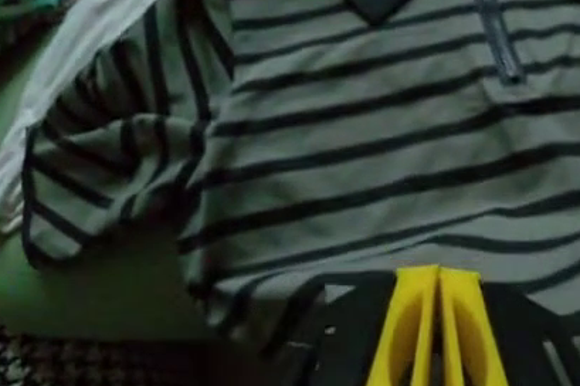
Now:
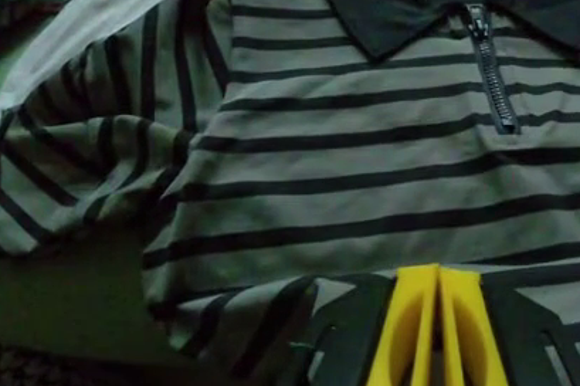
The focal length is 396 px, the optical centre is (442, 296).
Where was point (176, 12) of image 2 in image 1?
[174, 5]
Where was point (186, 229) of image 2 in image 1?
[213, 213]
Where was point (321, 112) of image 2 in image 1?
[326, 83]
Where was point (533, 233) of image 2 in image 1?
[545, 182]
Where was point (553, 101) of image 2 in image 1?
[560, 44]
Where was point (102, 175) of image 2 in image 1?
[130, 174]
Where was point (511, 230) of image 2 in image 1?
[522, 182]
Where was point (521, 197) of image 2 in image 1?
[530, 148]
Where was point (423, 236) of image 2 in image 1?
[435, 194]
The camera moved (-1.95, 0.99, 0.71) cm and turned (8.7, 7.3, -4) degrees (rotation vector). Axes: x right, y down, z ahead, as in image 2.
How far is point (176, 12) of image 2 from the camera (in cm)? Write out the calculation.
Same point in image 1: (174, 5)
Lens distortion: too large to triangulate
Depth by eye ≈ 21.5 cm
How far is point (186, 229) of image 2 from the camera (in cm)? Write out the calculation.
Same point in image 1: (213, 213)
Lens distortion: too large to triangulate
Depth by eye ≈ 20.2 cm
